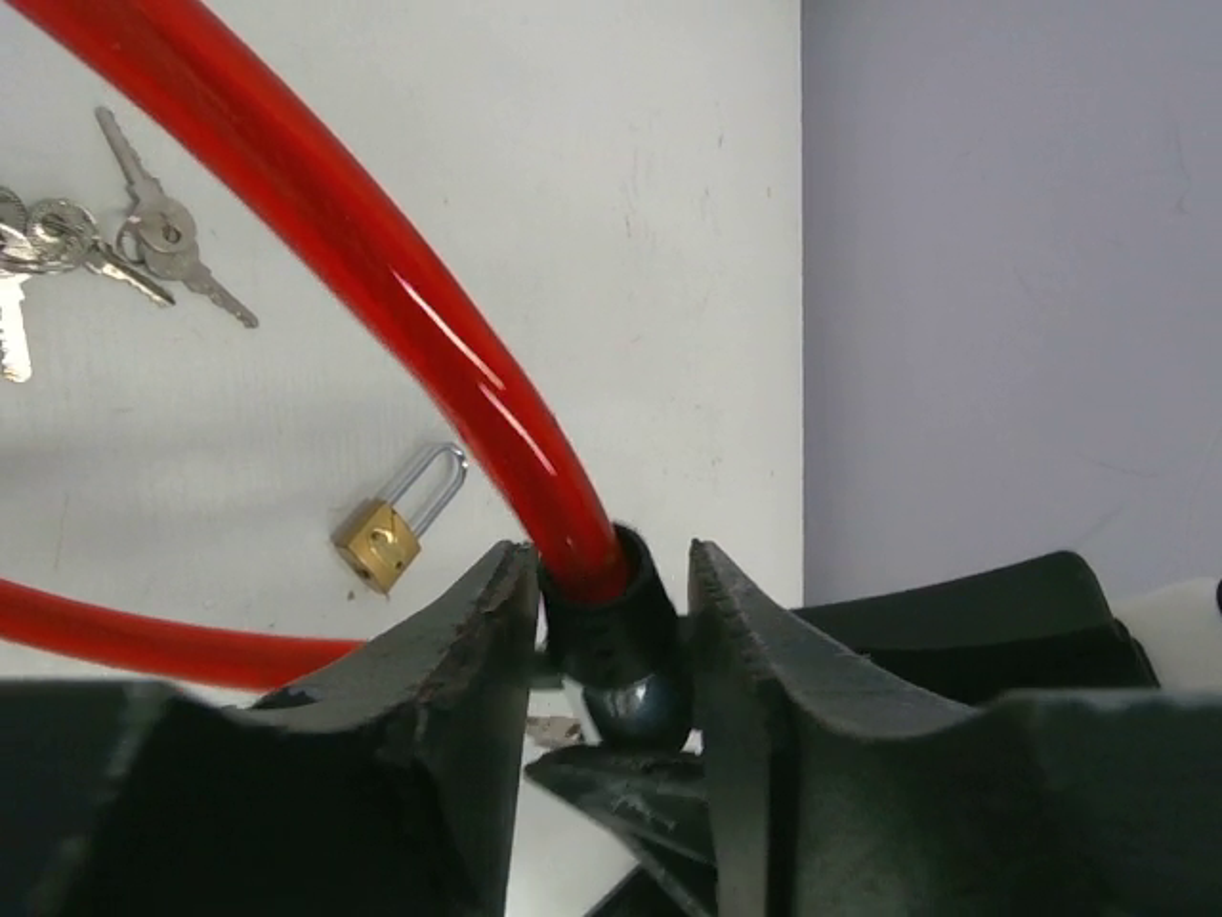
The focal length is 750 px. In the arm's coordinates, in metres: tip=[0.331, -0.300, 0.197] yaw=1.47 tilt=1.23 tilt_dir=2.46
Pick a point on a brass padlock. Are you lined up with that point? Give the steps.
Brass padlock: at (379, 543)
Spot straight below the gripper: (172, 527)
Offset right in the image ≈ 0.075 m
Offset up in the image ≈ -0.009 m
Image right, in the arm's axes = (cos(yaw), sin(yaw)) = (cos(1.47), sin(1.47)) = (0.101, 0.995)
Image up, in the arm's axes = (-sin(yaw), cos(yaw)) = (-0.995, 0.101)
Move = offset right × image right + offset up × image up = 0.075 × (0.101, 0.995) + (-0.009) × (-0.995, 0.101) = (0.017, 0.074) m
Goal = tip + move = (0.331, -0.300) + (0.017, 0.074) = (0.348, -0.226) m
Distance to move = √(0.017² + 0.074²) = 0.076 m
Lined up (within 0.02 m)? 0.076 ≥ 0.02, so no
